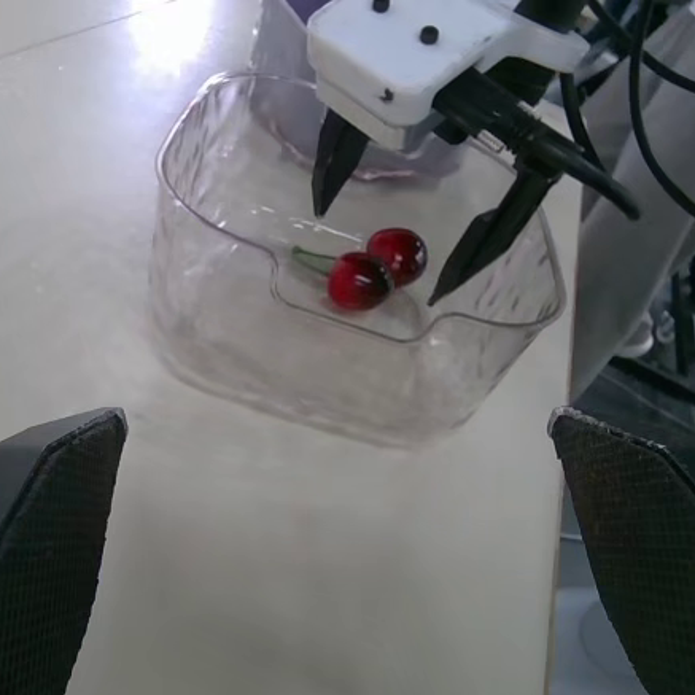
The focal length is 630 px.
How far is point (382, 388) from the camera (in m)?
0.276
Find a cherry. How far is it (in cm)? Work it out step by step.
Position in the image: (399, 247)
Opposite edges: (382, 230), (419, 274)
Size in the image = sqrt((419 - 382)^2 + (274 - 230)^2) = 57 px
Physical size: about 2.9 cm
Depth = focal length * physical size / size in the image = 630 * 2.9 / 57 = 32.1 cm
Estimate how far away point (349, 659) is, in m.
0.189
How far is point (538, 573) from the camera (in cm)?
23.4
